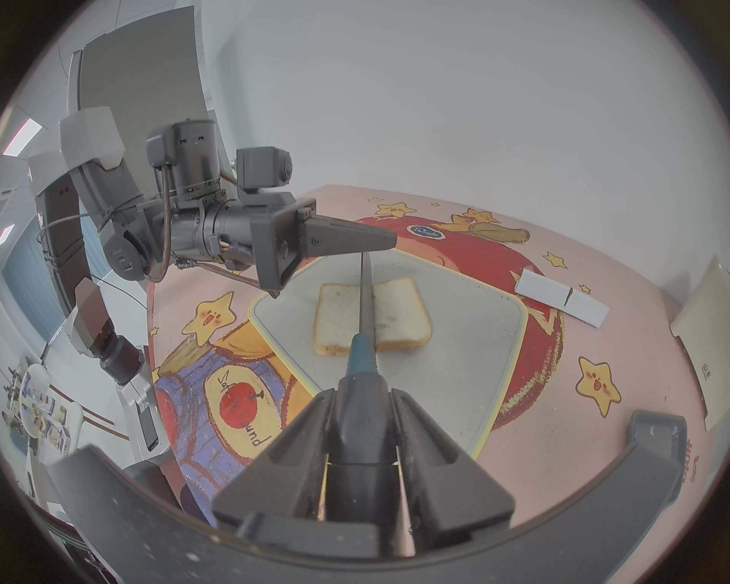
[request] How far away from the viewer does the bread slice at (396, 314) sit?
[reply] Somewhere near 17.9cm.
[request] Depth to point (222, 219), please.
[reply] Its depth is about 12.4cm.
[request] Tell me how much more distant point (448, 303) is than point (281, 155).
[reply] I'd say 7.6cm.
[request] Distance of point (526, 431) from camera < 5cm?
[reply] no
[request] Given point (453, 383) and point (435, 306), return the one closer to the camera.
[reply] Point (453, 383), by the look of it.
